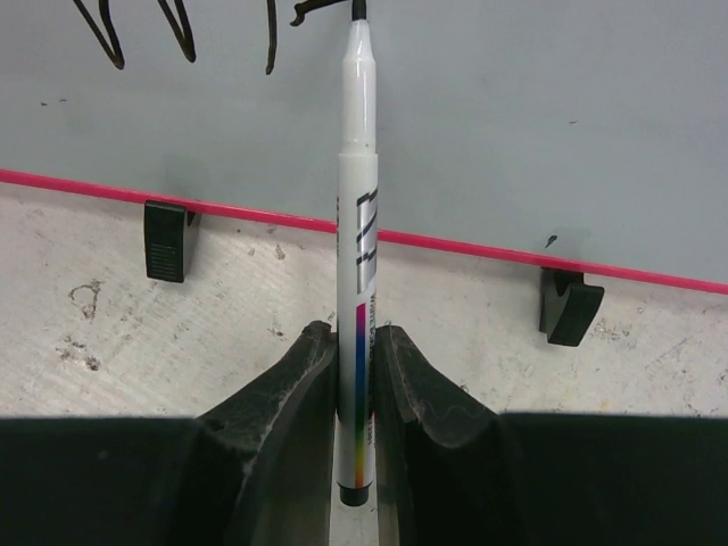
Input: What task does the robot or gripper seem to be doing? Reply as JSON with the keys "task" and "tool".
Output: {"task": "drawing or writing on a board", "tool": "marker"}
Input: Range to the white marker at (358, 193)?
Output: 11.9 cm
Input: Tell me how far it is between the surface at (721, 402) and the white marker at (358, 193).
Output: 22.3 cm
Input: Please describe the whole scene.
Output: A dark gripper holds a white marker with its tip against a pale grey board, where some dark lines have been drawn. The board has a pinkish-red edge, and two black clips or supports sit along it. Below the board is a scuffed, whitish surface.
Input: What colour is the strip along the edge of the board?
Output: Pinkish red
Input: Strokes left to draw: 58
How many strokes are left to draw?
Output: 58 strokes
Input: farther from camera: the surface at (721, 402) or the surface at (702, 163)?
Output: the surface at (721, 402)
